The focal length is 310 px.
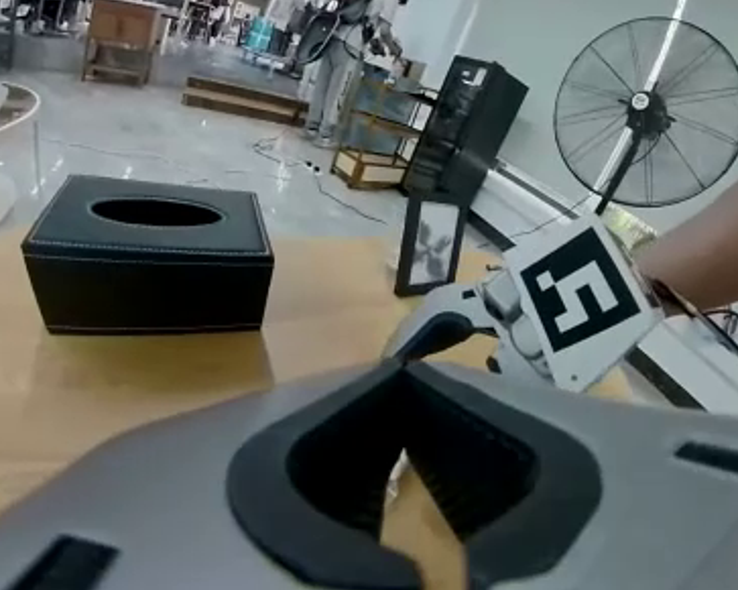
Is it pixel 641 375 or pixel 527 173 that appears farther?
pixel 527 173

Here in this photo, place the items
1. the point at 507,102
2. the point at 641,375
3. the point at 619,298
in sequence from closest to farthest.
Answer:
the point at 619,298, the point at 641,375, the point at 507,102

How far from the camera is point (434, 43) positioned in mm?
2169

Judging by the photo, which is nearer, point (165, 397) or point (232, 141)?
point (165, 397)

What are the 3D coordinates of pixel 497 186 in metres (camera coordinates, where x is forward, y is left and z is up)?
(1.911, -0.890, 0.726)

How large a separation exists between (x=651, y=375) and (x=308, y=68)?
3960mm

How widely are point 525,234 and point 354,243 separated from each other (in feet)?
5.434

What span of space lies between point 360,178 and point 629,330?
1902 millimetres

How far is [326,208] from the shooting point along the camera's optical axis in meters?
1.590

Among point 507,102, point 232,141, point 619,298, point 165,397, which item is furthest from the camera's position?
point 232,141

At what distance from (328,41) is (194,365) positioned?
2.594m

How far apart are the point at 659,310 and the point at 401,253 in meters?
0.326

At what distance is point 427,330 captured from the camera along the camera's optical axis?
25.6 cm

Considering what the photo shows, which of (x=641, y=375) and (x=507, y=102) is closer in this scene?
(x=641, y=375)

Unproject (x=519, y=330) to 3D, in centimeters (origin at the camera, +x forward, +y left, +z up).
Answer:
(19.8, -10.0, -2.8)

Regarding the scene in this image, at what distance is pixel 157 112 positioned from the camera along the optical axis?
70.66 inches

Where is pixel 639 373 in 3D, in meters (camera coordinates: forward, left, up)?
(1.313, -1.380, -0.503)

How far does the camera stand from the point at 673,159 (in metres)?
0.762

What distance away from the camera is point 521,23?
159.2cm

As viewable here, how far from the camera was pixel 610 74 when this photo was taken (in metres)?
0.791

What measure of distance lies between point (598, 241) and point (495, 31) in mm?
2844

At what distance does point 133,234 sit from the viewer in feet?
0.731

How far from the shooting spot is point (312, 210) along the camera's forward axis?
4.985 feet
